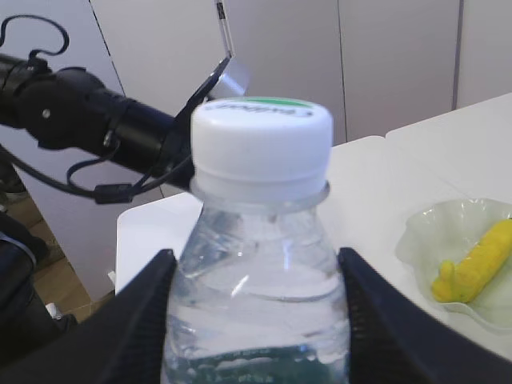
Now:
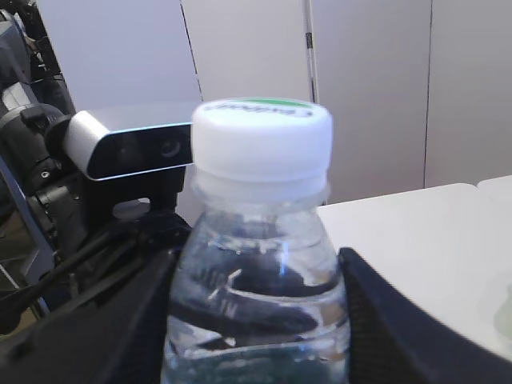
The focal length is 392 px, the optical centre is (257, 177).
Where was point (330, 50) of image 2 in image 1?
[242, 20]
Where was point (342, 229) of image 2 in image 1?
hidden
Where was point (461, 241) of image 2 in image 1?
[370, 188]
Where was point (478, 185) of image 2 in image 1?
[386, 136]
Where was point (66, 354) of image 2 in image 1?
on the gripper
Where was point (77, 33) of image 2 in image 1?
out of view
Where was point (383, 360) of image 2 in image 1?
on the gripper
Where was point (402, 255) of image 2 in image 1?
[320, 208]
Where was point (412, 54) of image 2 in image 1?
[321, 18]
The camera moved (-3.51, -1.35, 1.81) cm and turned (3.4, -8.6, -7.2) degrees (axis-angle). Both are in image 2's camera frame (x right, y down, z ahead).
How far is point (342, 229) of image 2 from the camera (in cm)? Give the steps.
Match in image 1: hidden, so can't triangulate
Estimated depth ≈ 75.8 cm
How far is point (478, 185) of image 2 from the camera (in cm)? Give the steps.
Match in image 1: (386, 136)
Lens distortion: small
Without the rotation = (386, 136) rotated by (-3.4, 8.6, 7.2) degrees = (457, 179)
Disparity in x = 457 − 478 = -21 px
Pixels from centre = 457 − 257 = 200 px
Depth = (focal length × move right − pixels from centre × move ahead) / disparity = (392 × (-3.51) − 200 × 1.81) / (-21) = (-1375.92 − 362) / (-21) = -1737.92 / (-21) = 82.8 cm
